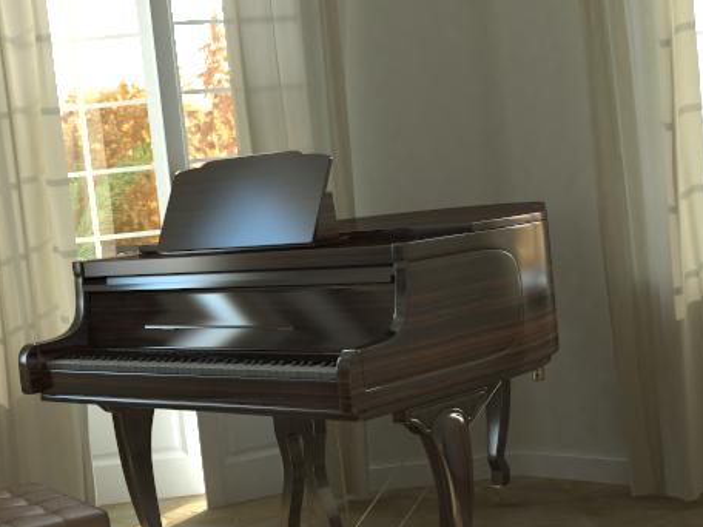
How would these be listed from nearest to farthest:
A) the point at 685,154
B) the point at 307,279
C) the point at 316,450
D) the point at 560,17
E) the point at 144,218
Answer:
the point at 307,279, the point at 316,450, the point at 685,154, the point at 560,17, the point at 144,218

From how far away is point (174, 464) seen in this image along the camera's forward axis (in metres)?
6.14

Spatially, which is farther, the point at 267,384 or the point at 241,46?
the point at 241,46

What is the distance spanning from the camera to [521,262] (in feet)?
12.8

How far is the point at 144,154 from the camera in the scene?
6.07 metres

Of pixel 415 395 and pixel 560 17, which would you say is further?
pixel 560 17

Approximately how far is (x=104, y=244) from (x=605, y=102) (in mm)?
2319

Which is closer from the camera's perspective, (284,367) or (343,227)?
(284,367)

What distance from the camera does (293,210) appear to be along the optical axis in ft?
13.0

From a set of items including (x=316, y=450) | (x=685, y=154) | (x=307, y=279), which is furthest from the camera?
(x=685, y=154)

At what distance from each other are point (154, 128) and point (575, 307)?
200 centimetres

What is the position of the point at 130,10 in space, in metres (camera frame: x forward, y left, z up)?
(6.03, 0.97, 1.11)

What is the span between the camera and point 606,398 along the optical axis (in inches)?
217

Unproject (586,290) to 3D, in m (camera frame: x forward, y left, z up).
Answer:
(5.53, -0.95, -0.11)

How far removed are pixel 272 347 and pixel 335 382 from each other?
1.60ft

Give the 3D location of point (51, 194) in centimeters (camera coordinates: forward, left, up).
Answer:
(559, 122, 28)

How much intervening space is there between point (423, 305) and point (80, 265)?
4.80 ft

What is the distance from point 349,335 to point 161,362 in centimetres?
69

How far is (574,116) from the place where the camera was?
17.9 feet

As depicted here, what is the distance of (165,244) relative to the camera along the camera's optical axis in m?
4.35

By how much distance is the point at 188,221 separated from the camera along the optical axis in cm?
430

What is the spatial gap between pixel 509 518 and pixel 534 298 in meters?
1.47

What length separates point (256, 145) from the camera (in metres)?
5.49
